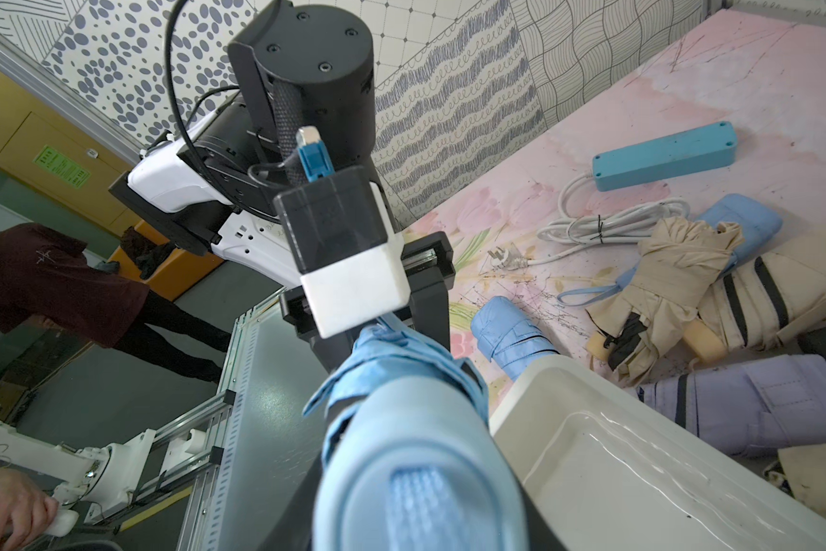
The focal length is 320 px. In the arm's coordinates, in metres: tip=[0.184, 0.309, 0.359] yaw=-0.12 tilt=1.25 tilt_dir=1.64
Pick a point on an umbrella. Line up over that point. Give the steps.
Umbrella: pixel (643, 319)
Where the gripper would land: (585, 533)
Offset right in the image ≈ 0.119 m
Offset up in the image ≈ 0.152 m
Image right, in the arm's axes = (cos(yaw), sin(yaw)) = (cos(-0.12), sin(-0.12)) = (0.993, -0.120)
Image up, in the arm's axes = (-sin(yaw), cos(yaw)) = (0.120, 0.993)
Move = offset right × image right + offset up × image up = 0.119 × (0.993, -0.120) + 0.152 × (0.120, 0.993) = (0.136, 0.137) m
New position = tip + move = (0.184, 0.309) + (0.136, 0.137) = (0.320, 0.446) m
Distance to move = √(0.136² + 0.137²) = 0.193 m
Lined up to begin with (within 0.02 m)? 0.193 ≥ 0.02, so no
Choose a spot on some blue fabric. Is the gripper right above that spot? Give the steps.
Blue fabric: pixel (512, 341)
Where the gripper would land: (585, 533)
Offset right in the image ≈ -0.020 m
Offset up in the image ≈ 0.185 m
Image right, in the arm's axes = (cos(yaw), sin(yaw)) = (cos(-0.12), sin(-0.12)) = (0.993, -0.120)
Image up, in the arm's axes = (-sin(yaw), cos(yaw)) = (0.120, 0.993)
Move = offset right × image right + offset up × image up = -0.020 × (0.993, -0.120) + 0.185 × (0.120, 0.993) = (0.002, 0.186) m
New position = tip + move = (0.184, 0.309) + (0.002, 0.186) = (0.186, 0.495) m
Distance to move = √(0.002² + 0.186²) = 0.186 m
Lined up (within 0.02 m)? 0.186 ≥ 0.02, so no
